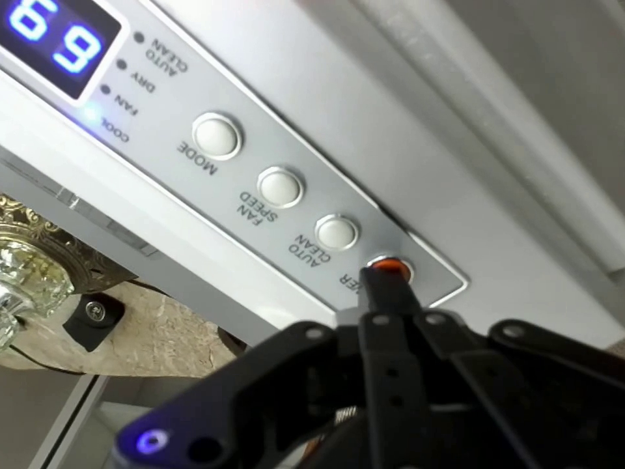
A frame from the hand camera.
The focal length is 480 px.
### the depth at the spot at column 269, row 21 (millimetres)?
129 millimetres

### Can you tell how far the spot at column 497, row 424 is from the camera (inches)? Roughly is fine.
3 inches

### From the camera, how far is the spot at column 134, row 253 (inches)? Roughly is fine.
11 inches

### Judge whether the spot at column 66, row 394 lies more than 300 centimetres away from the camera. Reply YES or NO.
NO

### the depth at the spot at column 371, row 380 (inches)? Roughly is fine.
4 inches

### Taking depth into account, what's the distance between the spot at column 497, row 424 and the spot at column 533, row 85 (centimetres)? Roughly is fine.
11 centimetres

